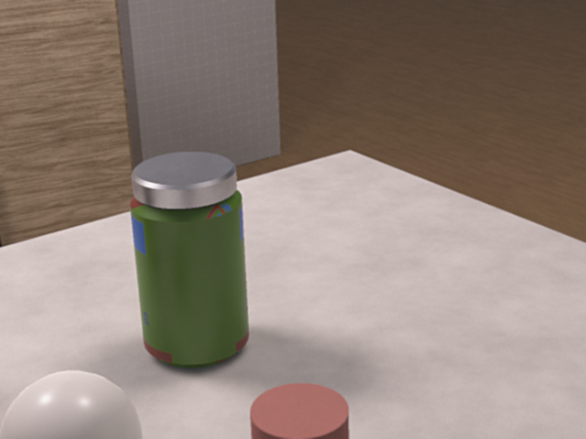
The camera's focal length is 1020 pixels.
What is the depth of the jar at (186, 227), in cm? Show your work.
Real size ≈ 12.7 cm
Edges: (183, 152), (194, 367)
Size in pixels = √((194 − 183)² + (367 − 152)²) = 215 px
Distance from the camera = focal length × real size / size in pixels = 1020 × 12.7 / 215 = 60.3 cm
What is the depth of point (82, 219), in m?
1.829
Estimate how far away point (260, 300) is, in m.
0.681
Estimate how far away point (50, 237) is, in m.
0.789
